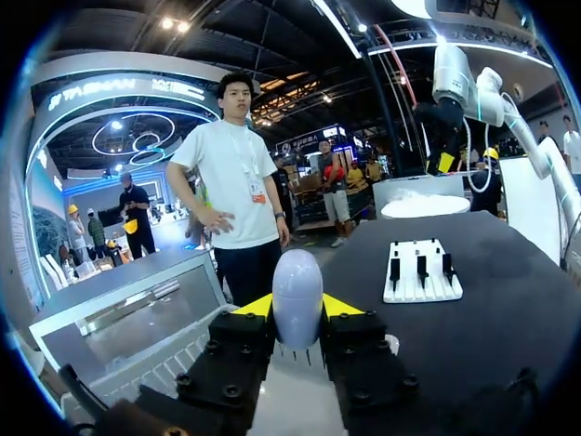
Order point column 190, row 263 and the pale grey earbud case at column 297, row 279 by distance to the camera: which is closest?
the pale grey earbud case at column 297, row 279
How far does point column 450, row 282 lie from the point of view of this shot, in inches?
approximately 10.3in
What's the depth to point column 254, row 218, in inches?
approximately 28.5in
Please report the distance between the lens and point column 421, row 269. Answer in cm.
approximately 32.0cm
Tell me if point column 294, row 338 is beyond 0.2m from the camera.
no
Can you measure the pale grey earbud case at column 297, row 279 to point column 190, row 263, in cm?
approximately 90.8cm
